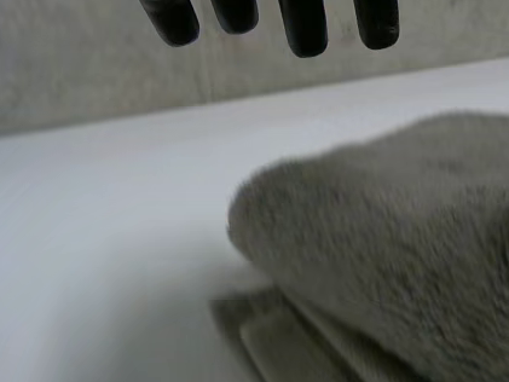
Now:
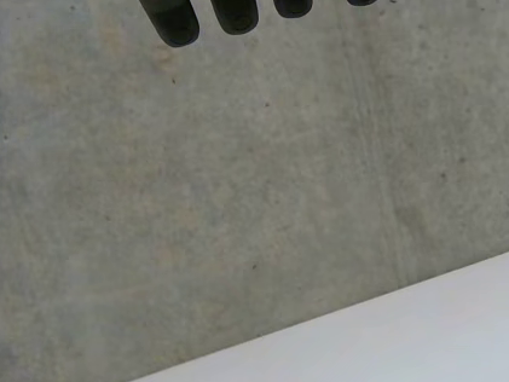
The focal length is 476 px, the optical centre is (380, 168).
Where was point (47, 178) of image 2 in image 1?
out of view
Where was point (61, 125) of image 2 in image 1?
out of view
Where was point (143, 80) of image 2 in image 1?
out of view
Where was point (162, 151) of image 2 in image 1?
out of view
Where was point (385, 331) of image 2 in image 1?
[165, 132]
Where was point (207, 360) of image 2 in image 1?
out of view
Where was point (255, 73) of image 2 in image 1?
out of view
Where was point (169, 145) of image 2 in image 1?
out of view
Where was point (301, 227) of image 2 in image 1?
out of view
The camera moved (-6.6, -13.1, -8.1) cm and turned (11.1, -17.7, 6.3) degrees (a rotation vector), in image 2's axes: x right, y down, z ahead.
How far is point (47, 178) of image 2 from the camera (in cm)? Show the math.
In image 1: out of view, so can't triangulate
Estimated depth ≈ 58.8 cm
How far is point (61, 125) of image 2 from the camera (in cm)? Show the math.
In image 1: out of view, so can't triangulate
Estimated depth ≈ 58.7 cm
